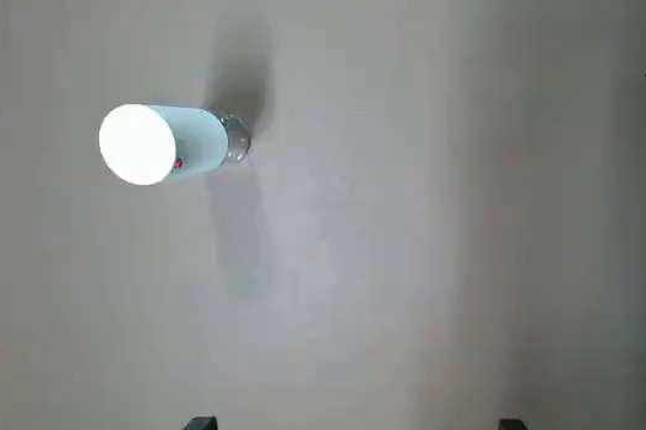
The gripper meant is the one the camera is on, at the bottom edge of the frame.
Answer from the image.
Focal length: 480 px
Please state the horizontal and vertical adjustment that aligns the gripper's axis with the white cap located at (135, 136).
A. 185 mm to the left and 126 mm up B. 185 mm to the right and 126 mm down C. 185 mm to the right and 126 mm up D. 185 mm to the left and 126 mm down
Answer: A
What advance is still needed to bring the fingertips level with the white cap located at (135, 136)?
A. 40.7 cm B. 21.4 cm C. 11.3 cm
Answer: B
